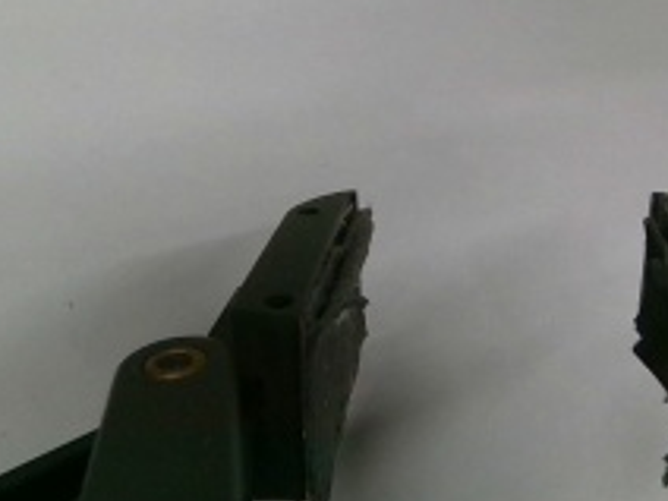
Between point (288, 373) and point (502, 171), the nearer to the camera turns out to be point (288, 373).
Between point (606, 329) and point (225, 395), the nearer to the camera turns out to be point (225, 395).
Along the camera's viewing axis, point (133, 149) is 0.142 m out.
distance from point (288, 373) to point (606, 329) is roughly 0.093 m
